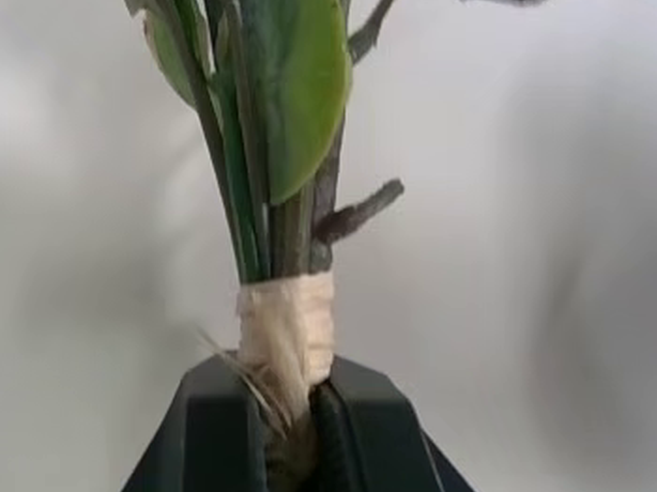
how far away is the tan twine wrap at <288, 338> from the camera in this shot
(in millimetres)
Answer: 83 millimetres
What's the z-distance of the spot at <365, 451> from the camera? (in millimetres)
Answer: 71 millimetres
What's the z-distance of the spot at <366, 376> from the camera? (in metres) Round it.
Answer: 0.09 metres
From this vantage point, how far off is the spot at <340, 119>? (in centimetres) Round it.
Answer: 9 centimetres
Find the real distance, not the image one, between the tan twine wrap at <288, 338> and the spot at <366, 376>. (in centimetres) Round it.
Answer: 1 centimetre
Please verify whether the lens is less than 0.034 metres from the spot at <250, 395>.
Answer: no
